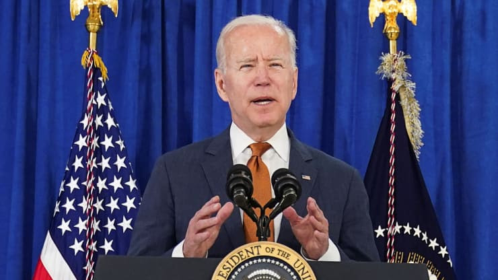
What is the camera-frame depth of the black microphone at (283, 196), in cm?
513.9
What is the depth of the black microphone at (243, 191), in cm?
512.6
